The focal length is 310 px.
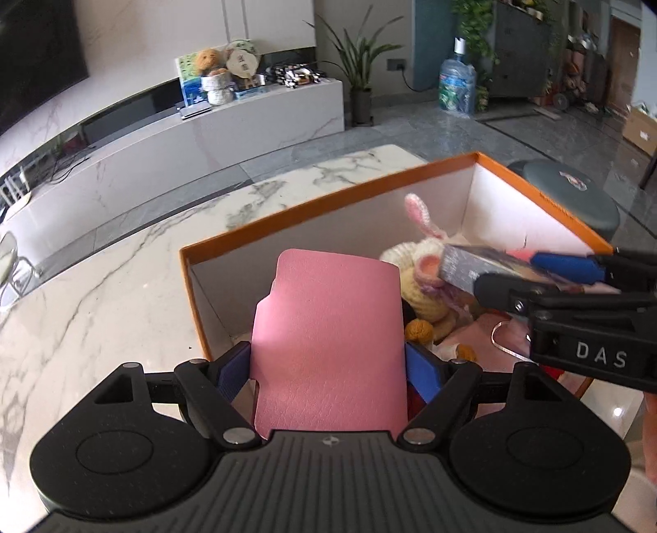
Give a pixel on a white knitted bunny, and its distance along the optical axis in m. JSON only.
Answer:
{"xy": [423, 271], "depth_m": 0.218}

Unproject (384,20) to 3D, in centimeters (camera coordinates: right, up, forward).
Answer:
(34.6, 161.7, 142.8)

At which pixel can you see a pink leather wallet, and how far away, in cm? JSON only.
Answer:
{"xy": [329, 336], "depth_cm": 13.8}

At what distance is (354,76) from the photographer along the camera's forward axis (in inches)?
57.55

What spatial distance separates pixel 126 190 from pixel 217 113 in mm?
555

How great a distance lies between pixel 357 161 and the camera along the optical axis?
0.500m

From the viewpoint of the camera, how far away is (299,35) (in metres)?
1.307

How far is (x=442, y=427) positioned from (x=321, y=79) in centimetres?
169.6

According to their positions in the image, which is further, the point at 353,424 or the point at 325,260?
the point at 325,260

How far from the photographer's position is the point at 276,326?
141 mm

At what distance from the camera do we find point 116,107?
1095 mm

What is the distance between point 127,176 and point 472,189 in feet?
4.600

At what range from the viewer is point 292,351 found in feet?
0.440

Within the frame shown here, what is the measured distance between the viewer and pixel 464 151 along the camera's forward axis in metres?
1.429

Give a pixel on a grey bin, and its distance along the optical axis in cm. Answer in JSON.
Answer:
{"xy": [575, 189], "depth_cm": 43.6}

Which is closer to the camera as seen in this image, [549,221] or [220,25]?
[549,221]

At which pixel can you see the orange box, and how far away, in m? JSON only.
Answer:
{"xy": [329, 197], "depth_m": 0.226}

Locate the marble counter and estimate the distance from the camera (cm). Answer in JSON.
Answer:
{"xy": [103, 267], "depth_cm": 36.4}

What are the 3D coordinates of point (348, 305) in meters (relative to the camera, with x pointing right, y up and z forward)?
(0.009, -0.015, 0.147)

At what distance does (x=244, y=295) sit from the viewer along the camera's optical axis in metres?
0.242

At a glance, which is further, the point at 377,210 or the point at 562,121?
the point at 562,121

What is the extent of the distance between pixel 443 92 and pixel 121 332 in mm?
2281

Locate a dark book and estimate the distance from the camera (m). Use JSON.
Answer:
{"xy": [472, 267], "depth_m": 0.170}
